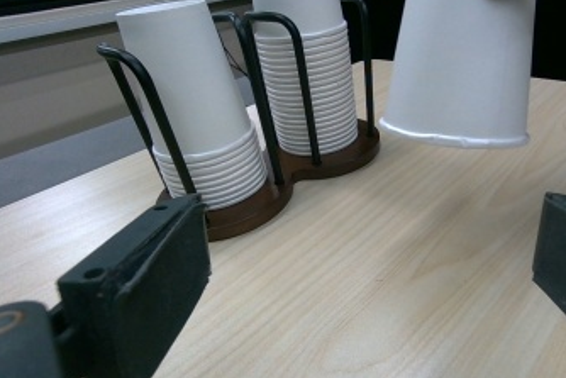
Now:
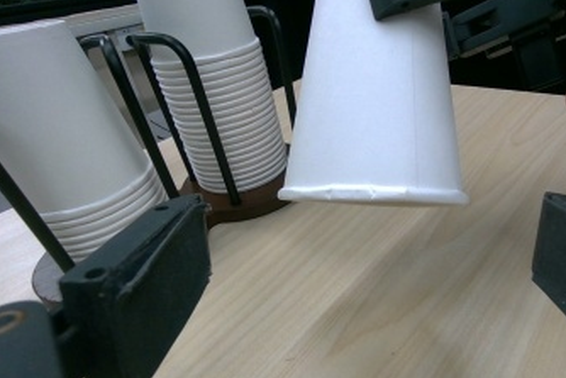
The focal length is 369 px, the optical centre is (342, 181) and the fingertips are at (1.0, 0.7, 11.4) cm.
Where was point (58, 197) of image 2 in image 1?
[193, 142]
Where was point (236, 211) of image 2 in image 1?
[317, 170]
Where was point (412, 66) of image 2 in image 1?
[507, 30]
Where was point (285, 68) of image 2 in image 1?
[367, 47]
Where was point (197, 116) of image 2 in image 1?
[292, 85]
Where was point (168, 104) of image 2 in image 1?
[264, 74]
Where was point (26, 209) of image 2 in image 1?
[175, 148]
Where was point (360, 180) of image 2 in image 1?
[454, 131]
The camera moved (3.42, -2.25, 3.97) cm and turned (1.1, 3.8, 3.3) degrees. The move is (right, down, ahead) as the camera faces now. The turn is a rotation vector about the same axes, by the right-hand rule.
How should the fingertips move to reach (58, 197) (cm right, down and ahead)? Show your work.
Match in image 1: (193, 142)
Lens distortion: small
Corrected for the turn = (193, 142) rotated by (-1.1, -3.8, -3.3) degrees = (162, 158)
Disparity in x = 162 - 58 = 104 px
Pixels from centre = 162 - 342 = -180 px
Depth = (focal length × move right - pixels from centre × move ahead) / disparity = (369 × 3.42 - (-180) × 3.97) / 104 = (1261.98 - (-714.6)) / 104 = 1976.58 / 104 = 19.0 cm
Right of the camera ≈ -14.8 cm
Down from the camera ≈ 0.8 cm
From the fingertips = (right, down, depth) - fingertips = (-14.8, 0.8, 19.0) - (1.0, 0.7, 11.4) = (-15.8, 0.1, 7.6) cm
Between the fingers? no
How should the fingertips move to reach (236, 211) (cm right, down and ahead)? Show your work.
Match in image 1: (317, 170)
Lens distortion: small
Corrected for the turn = (317, 170) rotated by (-1.1, -3.8, -3.3) degrees = (292, 179)
Disparity in x = 292 - 236 = 56 px
Pixels from centre = 292 - 342 = -50 px
Depth = (focal length × move right - pixels from centre × move ahead) / disparity = (369 × 3.42 - (-50) × 3.97) / 56 = (1261.98 - (-198.5)) / 56 = 1460.48 / 56 = 26.1 cm
Right of the camera = (x - centre x) × depth / focal length = (236 - 342) × 26.1 / 369 = -7.5 cm
Down from the camera = (y - centre y) × depth / focal length = (211 - 181) × 26.1 / 369 = 2.1 cm
From the fingertips = (right, down, depth) - fingertips = (-7.5, 2.1, 26.1) - (1.0, 0.7, 11.4) = (-8.5, 1.4, 14.7) cm
Between the fingers? no
